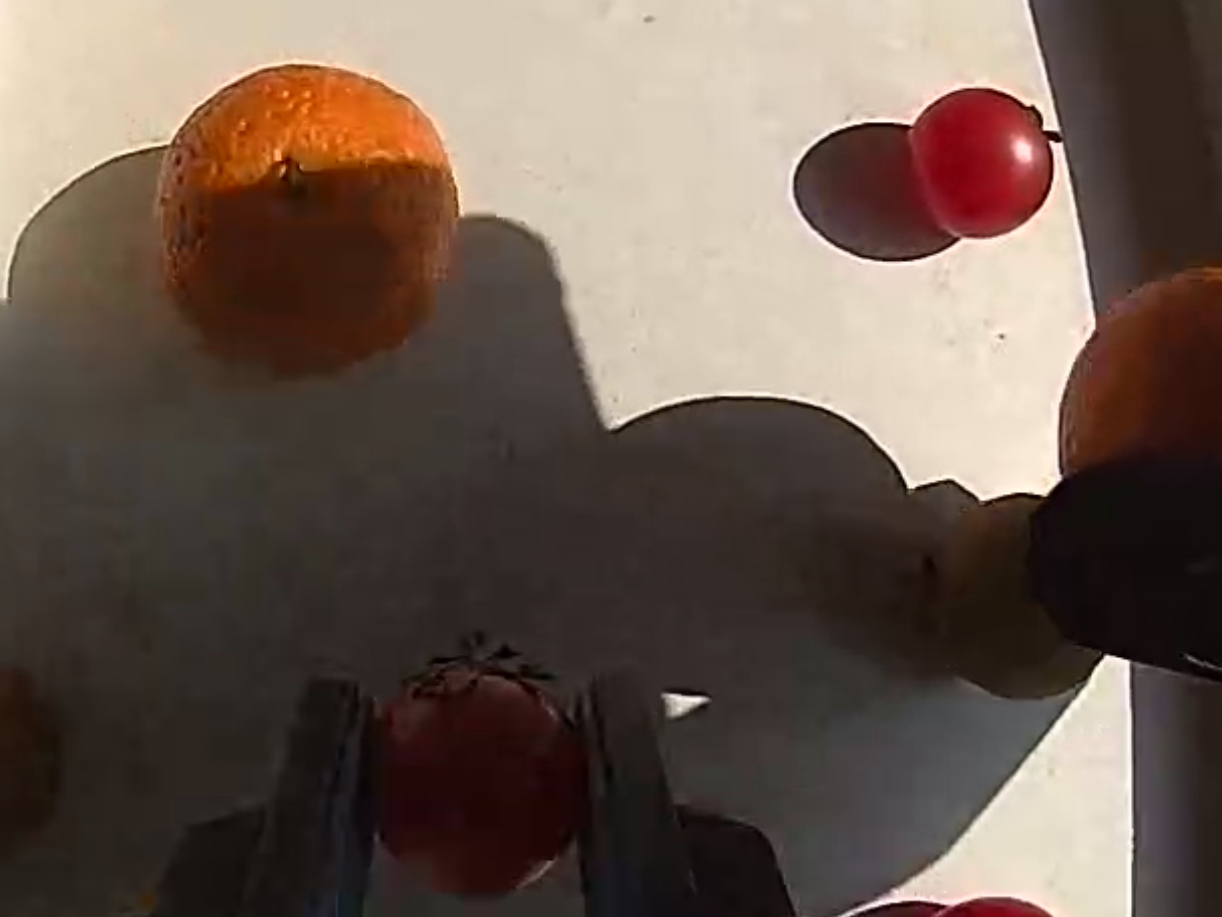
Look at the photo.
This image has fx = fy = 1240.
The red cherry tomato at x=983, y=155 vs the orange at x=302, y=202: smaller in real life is the red cherry tomato.
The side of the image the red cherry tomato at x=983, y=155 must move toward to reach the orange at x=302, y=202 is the left.
